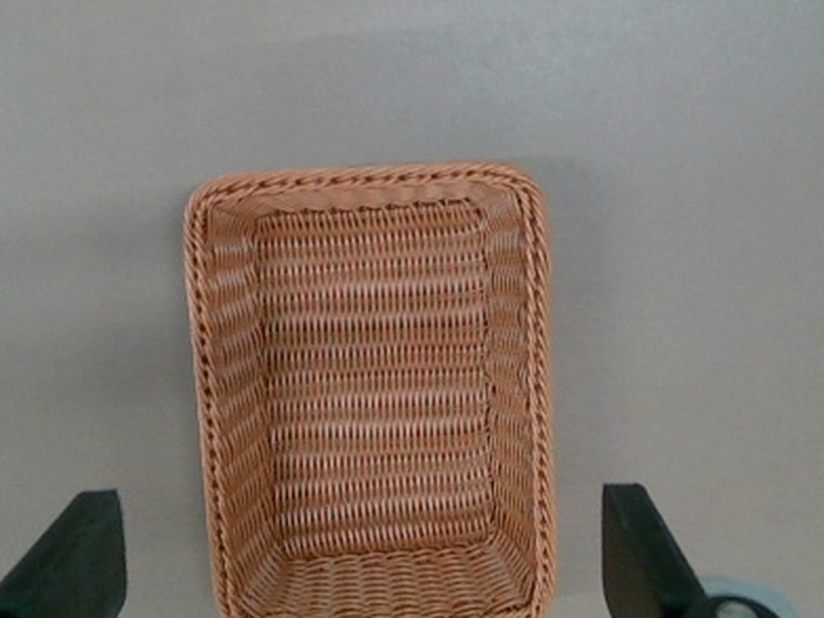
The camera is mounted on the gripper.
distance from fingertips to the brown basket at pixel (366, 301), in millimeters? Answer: The gap is 449 mm.
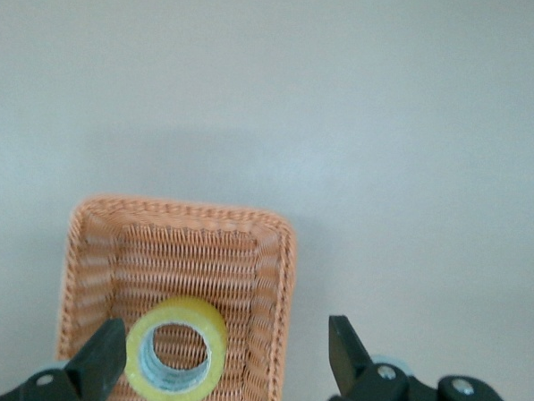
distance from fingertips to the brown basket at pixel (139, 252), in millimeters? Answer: The gap is 287 mm.
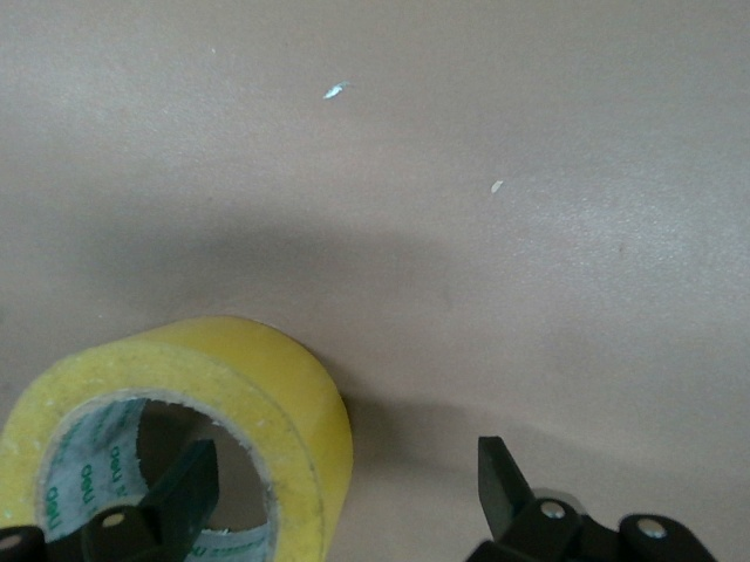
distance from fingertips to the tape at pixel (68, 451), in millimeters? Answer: The gap is 93 mm.
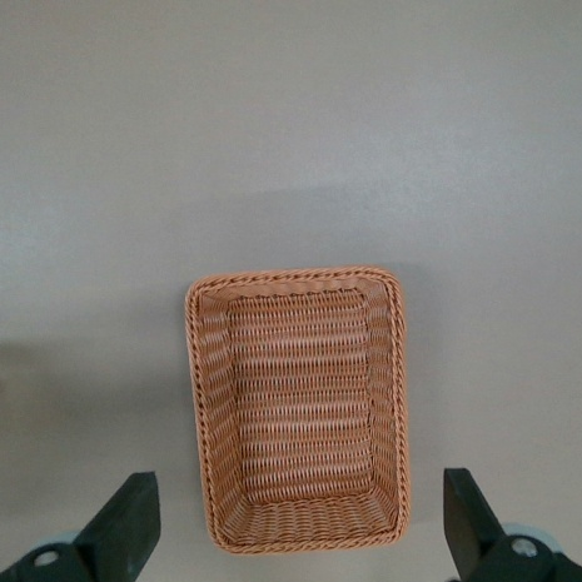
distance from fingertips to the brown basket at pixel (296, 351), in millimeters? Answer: The gap is 446 mm.
